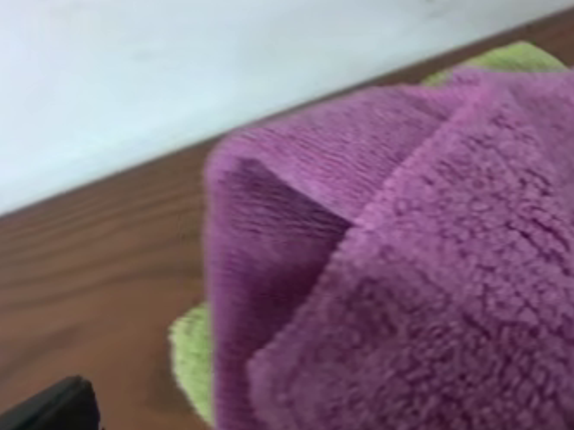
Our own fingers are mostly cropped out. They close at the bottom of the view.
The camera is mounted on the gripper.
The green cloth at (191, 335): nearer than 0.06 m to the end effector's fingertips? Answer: No
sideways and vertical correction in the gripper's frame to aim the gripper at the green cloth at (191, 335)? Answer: Left by 0.041 m, down by 0.024 m
